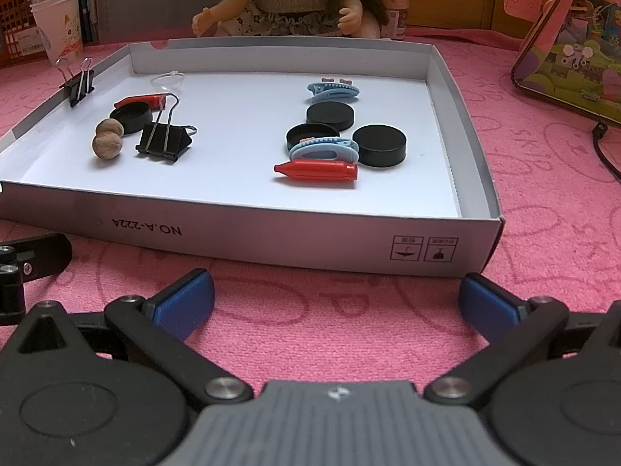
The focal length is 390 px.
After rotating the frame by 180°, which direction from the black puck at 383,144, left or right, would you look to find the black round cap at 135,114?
Right
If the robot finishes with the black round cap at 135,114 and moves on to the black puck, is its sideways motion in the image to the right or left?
Right
